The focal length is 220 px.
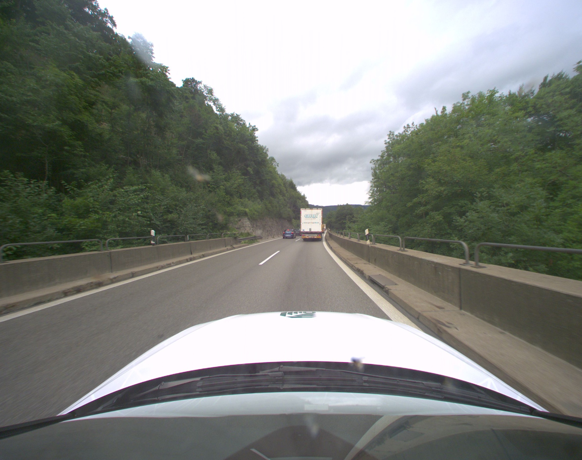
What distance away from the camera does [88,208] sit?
415 inches

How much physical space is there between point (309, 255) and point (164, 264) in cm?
721

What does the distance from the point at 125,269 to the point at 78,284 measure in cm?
190

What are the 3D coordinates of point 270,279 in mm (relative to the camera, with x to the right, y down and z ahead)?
(-774, 1565, 6764)

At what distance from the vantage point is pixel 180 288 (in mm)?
5975

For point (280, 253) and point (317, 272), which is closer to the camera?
point (317, 272)

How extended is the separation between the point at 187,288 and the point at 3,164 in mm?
16130

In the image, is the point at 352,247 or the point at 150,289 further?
the point at 352,247

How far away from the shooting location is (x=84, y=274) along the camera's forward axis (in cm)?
621

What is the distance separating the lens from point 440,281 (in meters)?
4.12

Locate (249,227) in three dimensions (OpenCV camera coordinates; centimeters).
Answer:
(-556, -14, 2652)

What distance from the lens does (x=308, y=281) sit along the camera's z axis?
21.4 feet

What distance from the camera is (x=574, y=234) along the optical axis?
28.4 feet

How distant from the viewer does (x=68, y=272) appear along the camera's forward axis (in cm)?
582

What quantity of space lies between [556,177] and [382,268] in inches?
465

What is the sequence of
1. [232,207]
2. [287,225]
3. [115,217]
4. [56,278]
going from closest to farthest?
[56,278] < [115,217] < [232,207] < [287,225]

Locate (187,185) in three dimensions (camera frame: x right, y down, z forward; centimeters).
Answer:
(-1122, -448, 2274)

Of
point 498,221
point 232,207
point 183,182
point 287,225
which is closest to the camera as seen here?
point 498,221

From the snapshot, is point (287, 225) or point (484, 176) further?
point (287, 225)

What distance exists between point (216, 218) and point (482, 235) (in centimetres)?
2162

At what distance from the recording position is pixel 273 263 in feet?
32.9

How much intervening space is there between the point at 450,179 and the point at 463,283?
494 inches

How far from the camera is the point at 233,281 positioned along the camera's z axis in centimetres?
652
